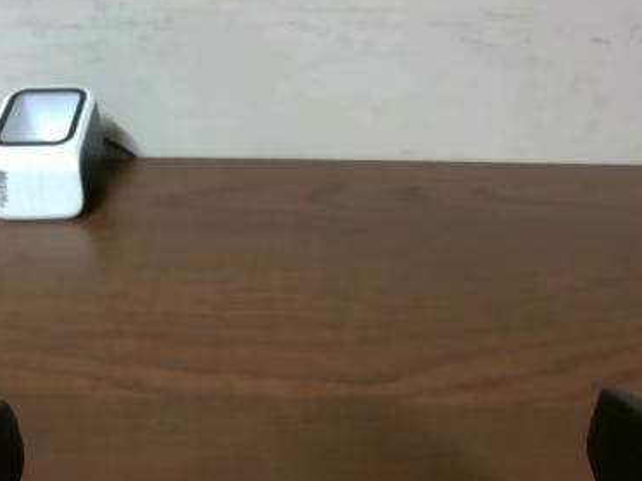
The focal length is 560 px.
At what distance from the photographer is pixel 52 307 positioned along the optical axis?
15.12 inches

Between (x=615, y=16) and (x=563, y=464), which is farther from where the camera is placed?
(x=615, y=16)

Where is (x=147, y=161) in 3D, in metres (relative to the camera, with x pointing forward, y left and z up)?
(0.604, 0.190, 0.087)

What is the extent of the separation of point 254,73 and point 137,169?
0.524ft

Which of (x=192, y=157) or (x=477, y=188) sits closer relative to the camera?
(x=477, y=188)

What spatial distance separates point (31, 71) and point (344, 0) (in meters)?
0.326

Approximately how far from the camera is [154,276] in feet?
1.374

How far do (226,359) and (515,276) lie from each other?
229 millimetres

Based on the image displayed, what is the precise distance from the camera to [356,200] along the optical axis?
53.5 centimetres

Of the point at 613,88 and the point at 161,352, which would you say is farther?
the point at 613,88

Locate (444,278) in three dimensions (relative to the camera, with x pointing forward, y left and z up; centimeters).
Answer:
(42.9, -9.3, -2.9)

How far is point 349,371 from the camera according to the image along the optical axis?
342mm

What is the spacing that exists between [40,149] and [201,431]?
0.296 metres

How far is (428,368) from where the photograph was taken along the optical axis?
346 mm

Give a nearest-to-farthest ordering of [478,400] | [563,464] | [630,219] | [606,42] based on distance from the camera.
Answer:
[563,464], [478,400], [630,219], [606,42]

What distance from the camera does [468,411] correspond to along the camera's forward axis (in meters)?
0.319

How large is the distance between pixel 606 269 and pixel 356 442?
0.268 meters

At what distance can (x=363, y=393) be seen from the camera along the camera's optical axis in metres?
0.327

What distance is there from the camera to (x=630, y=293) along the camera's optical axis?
1.377 feet

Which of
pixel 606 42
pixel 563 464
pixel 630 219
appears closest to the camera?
pixel 563 464

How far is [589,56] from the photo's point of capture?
56.5cm

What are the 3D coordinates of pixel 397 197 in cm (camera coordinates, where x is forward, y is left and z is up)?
(54.4, -7.3, 4.1)

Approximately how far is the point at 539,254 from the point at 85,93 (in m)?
0.426
